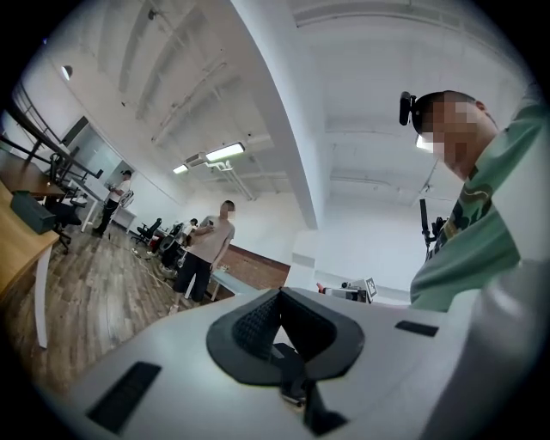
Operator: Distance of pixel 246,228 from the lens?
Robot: It's roughly 322.3 cm from the lens.
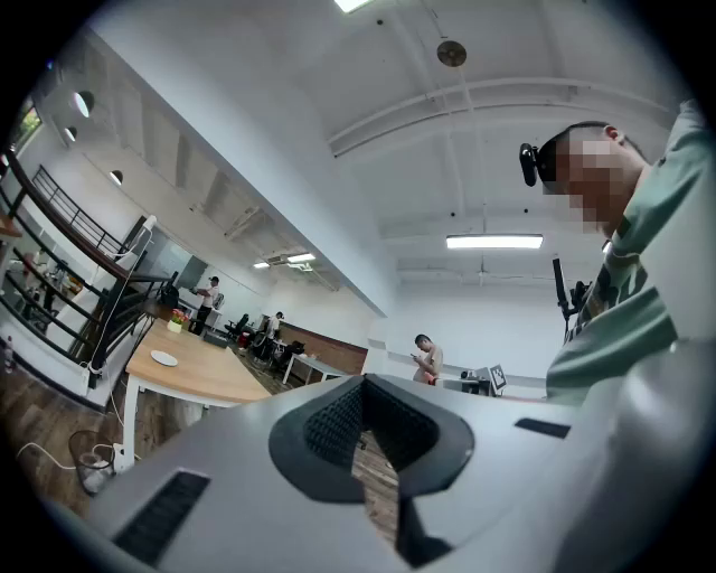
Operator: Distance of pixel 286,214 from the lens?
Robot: It's roughly 154.4 cm from the lens.
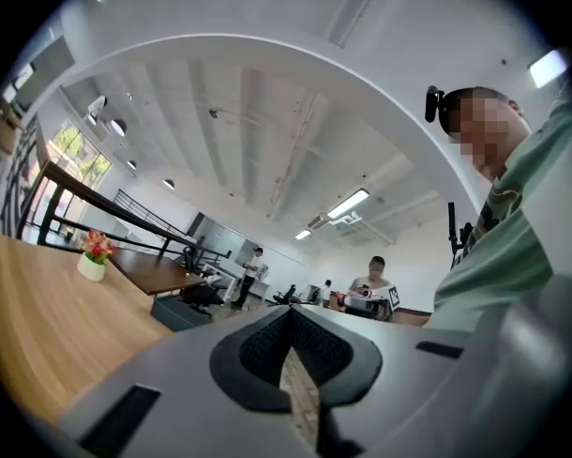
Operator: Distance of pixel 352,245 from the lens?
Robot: It's roughly 438.6 cm from the lens.
